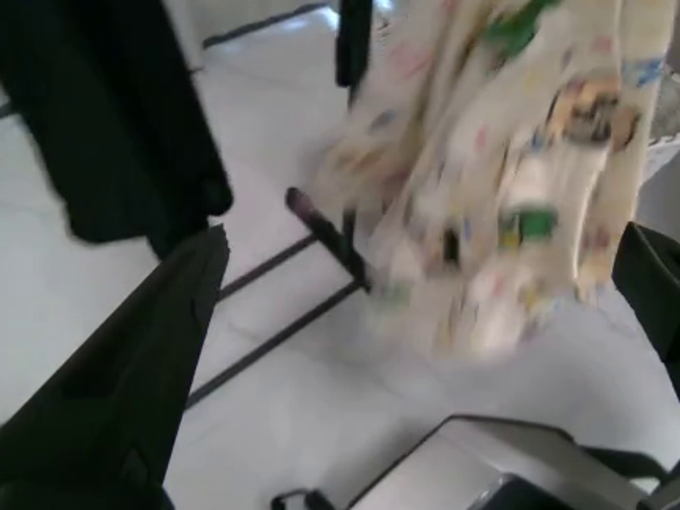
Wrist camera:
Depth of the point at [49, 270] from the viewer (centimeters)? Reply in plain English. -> About 101.8 centimetres from the camera.
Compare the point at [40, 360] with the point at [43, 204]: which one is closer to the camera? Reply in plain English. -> The point at [40, 360], by the look of it.
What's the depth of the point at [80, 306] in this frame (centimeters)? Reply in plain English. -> Looks like 97.8 centimetres.
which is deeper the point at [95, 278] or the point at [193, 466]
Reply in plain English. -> the point at [95, 278]
